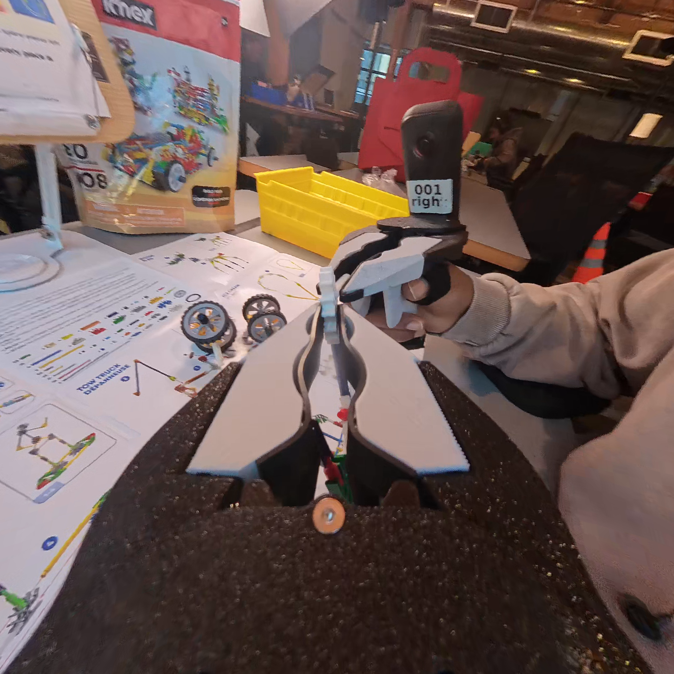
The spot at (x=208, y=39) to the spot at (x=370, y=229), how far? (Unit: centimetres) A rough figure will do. Approx. 38 cm
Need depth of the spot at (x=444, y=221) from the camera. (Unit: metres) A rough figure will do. Approx. 0.24 m
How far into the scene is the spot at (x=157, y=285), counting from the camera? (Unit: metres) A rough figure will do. Approx. 0.37 m
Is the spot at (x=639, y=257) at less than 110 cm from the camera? No
